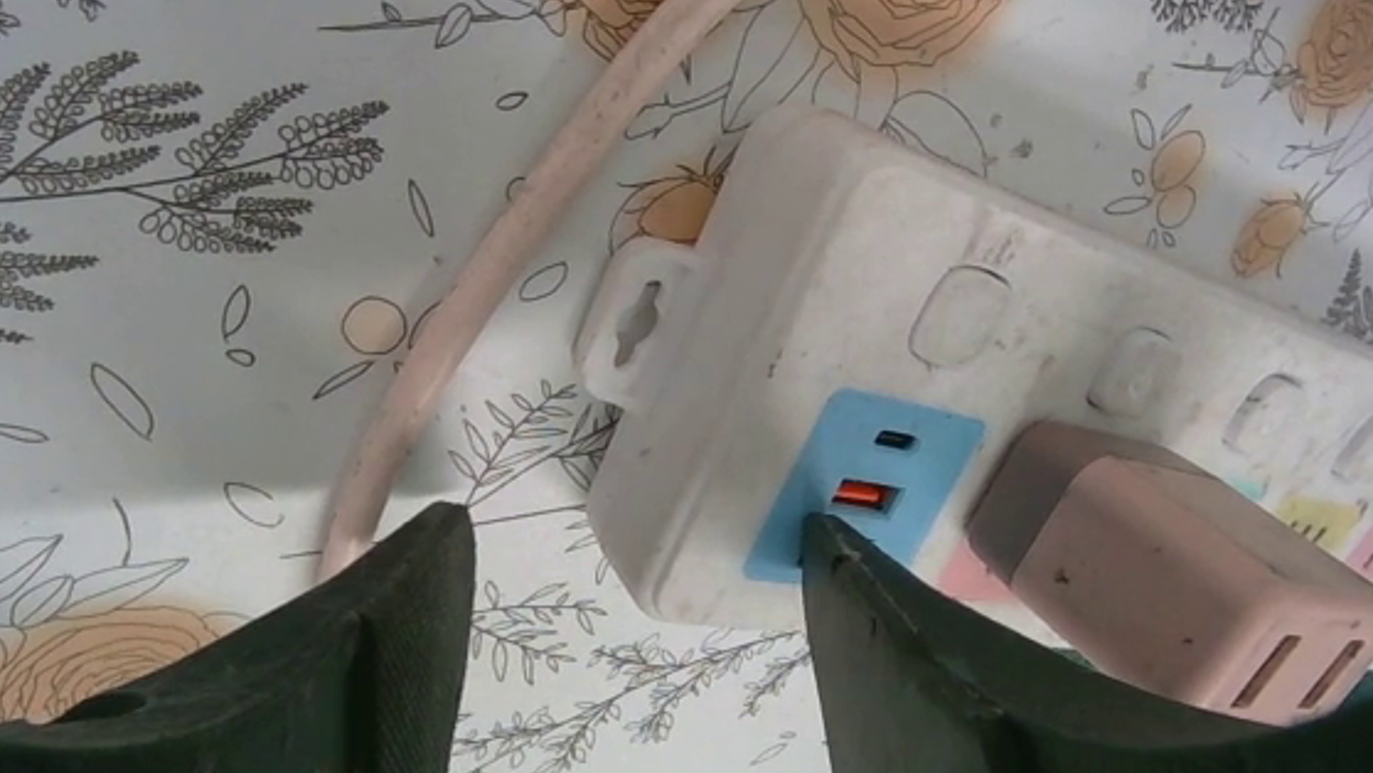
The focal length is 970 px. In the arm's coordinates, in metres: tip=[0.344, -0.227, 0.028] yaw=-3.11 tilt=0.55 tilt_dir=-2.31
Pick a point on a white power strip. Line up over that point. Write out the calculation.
White power strip: pixel (862, 286)
Going straight down, the gripper lands at: (633, 527)
Offset right in the picture ≈ 0.028 m
Offset up in the picture ≈ 0.040 m
Picture right, in the arm's axes = (cos(yaw), sin(yaw)) = (cos(-3.11), sin(-3.11)) = (-1.000, -0.032)
Picture up, in the arm's axes = (-sin(yaw), cos(yaw)) = (0.032, -1.000)
Move = offset right × picture right + offset up × picture up = 0.028 × (-1.000, -0.032) + 0.040 × (0.032, -1.000) = (-0.027, -0.041) m
Target = tip + move = (0.344, -0.227) + (-0.027, -0.041) = (0.317, -0.268) m
Length of the move = √((-0.027)² + (-0.041)²) = 0.049 m
Already lined up (within 0.02 m)? 0.049 ≥ 0.02, so no
